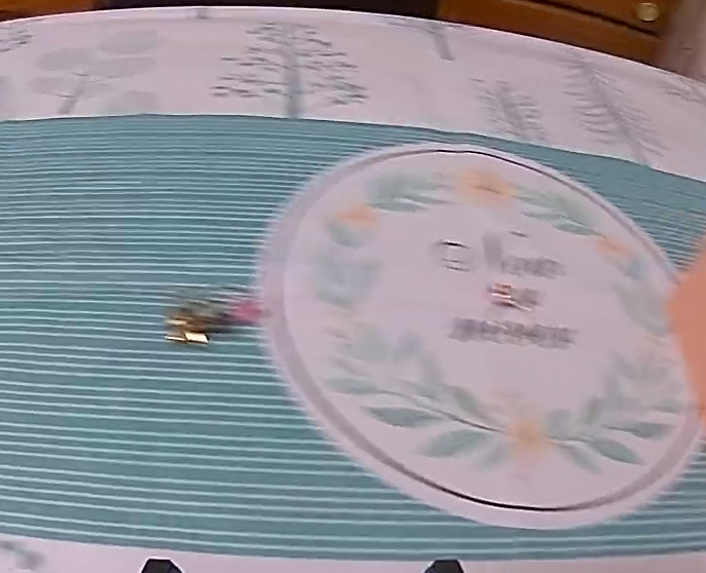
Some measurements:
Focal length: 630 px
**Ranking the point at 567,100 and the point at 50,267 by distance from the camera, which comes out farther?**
the point at 567,100

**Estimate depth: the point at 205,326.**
23.1 cm

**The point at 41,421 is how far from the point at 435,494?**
13.8 cm

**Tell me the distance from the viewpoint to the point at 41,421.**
19.7 cm

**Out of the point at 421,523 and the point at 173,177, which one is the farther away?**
the point at 173,177

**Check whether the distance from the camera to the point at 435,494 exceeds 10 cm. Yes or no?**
yes

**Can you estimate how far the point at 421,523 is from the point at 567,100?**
30.7 cm

